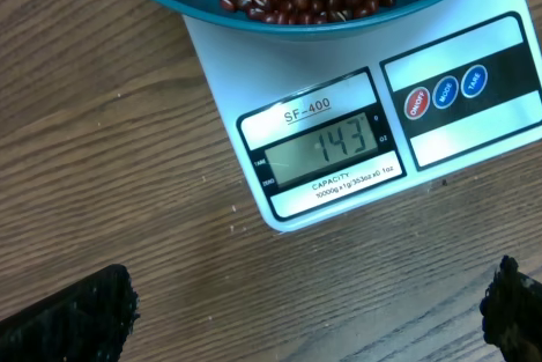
**How far would the fingers have to move in a straight line to touch the white scale at pixel [366, 112]? Roughly is fine.**
about 10 centimetres

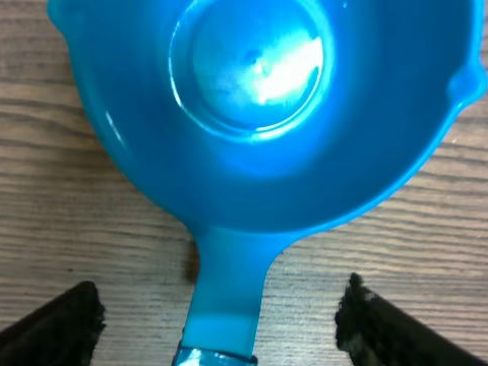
**How far would the fingers have to move in a straight line to touch the blue scoop at pixel [273, 106]? Roughly is fine.**
about 7 centimetres

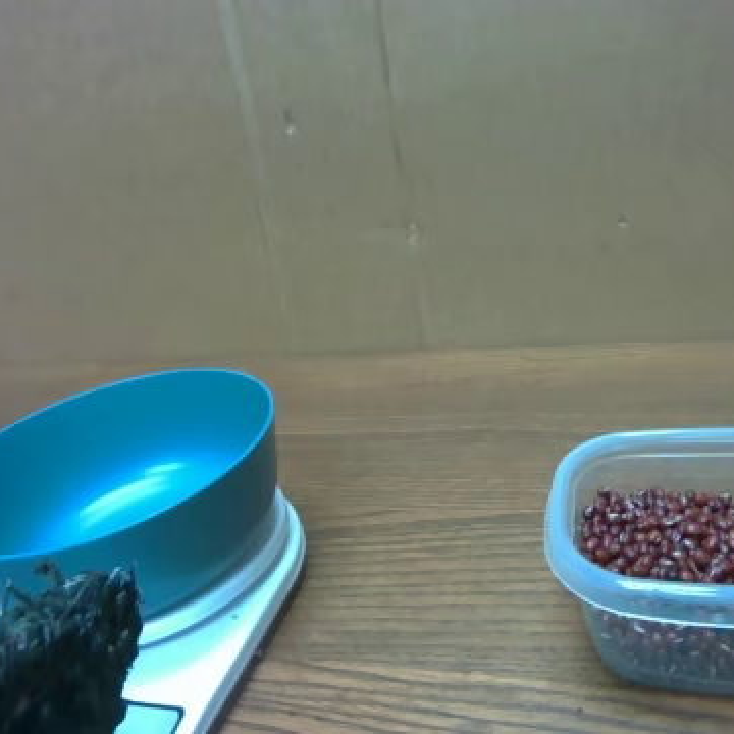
**How far would the fingers have to move in a straight line to touch the blue bowl at pixel [125, 480]? Roughly is fine.**
about 37 centimetres

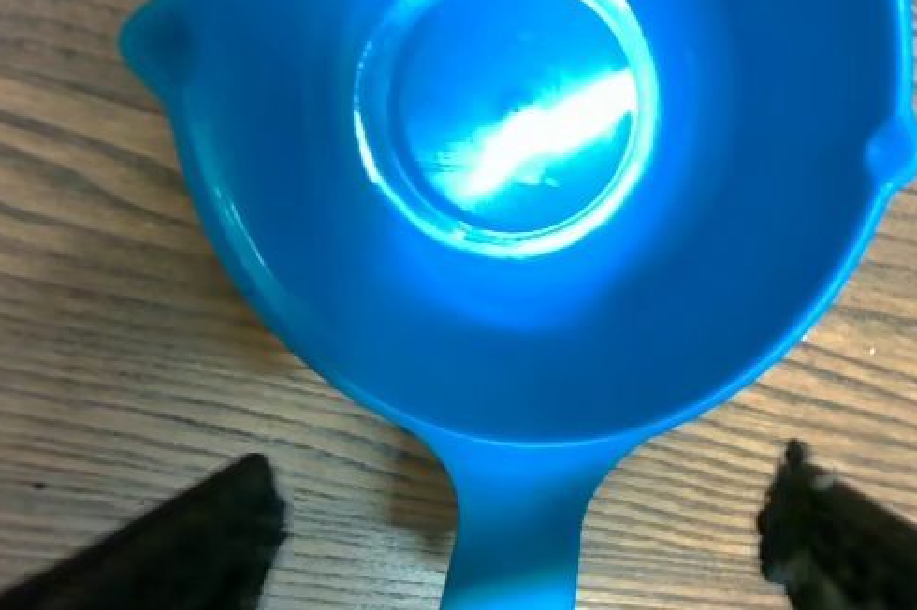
**How far would the fingers have to move in a straight line to touch the blue scoop at pixel [553, 148]? Roughly is fine.**
about 6 centimetres

